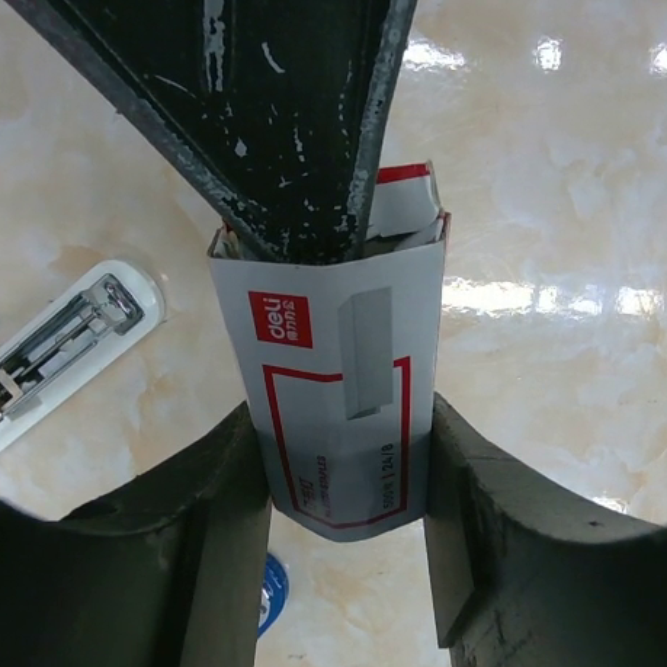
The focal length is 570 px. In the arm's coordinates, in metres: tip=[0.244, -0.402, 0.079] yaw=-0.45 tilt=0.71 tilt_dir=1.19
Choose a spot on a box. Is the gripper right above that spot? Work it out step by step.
Box: pixel (333, 342)
Spot straight below the gripper: (346, 405)
Gap right in the picture ≈ 0.002 m
Gap up in the picture ≈ 0.026 m
Picture right, in the arm's axes = (cos(yaw), sin(yaw)) = (cos(-0.45), sin(-0.45)) = (0.900, -0.435)
Picture up, in the arm's axes = (-sin(yaw), cos(yaw)) = (0.435, 0.900)
Move = gap right * picture right + gap up * picture up = 0.002 * (0.900, -0.435) + 0.026 * (0.435, 0.900) = (0.013, 0.023) m
New position = tip + move = (0.244, -0.402) + (0.013, 0.023) = (0.257, -0.379) m
Length of the move = sqrt(0.013^2 + 0.023^2) = 0.026 m
Lined up (within 0.02 m)? 0.026 >= 0.02, so no
